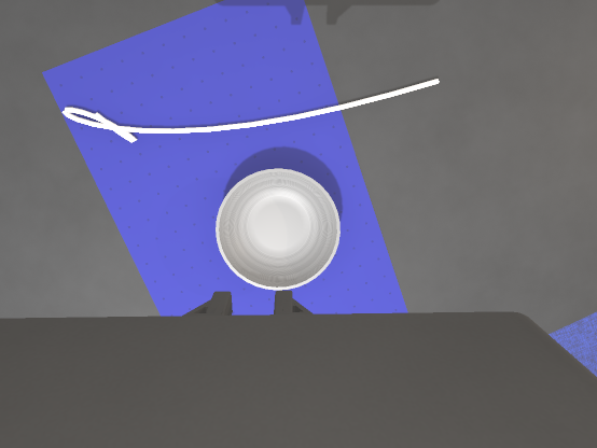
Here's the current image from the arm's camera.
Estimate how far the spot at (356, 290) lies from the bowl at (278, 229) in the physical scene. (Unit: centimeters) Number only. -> 10.5
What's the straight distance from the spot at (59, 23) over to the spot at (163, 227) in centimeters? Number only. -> 20.1
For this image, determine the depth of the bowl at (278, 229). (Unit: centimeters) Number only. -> 33.3
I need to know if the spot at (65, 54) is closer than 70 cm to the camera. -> yes
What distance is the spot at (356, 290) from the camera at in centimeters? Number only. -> 35.3
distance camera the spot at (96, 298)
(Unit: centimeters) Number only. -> 34.3
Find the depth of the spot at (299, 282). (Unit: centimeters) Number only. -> 32.2
